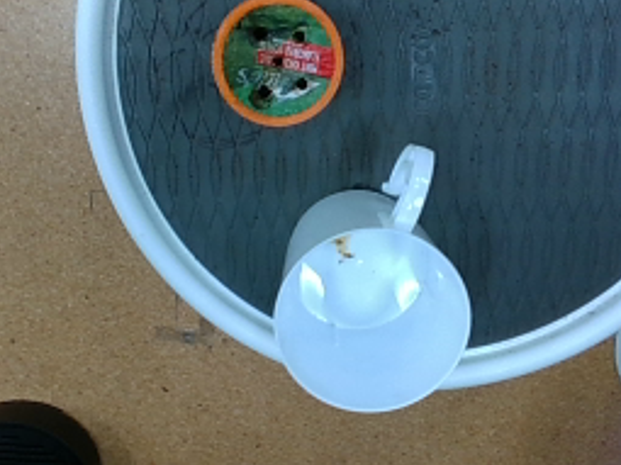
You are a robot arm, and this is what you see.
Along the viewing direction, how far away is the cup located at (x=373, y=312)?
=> ~0.346 m
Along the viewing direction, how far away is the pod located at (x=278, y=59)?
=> ~0.289 m
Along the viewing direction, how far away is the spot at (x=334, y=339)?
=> ~0.337 m
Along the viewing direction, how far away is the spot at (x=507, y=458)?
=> ~0.598 m
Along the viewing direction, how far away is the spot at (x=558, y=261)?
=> ~0.356 m
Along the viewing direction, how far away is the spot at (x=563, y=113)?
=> ~0.335 m
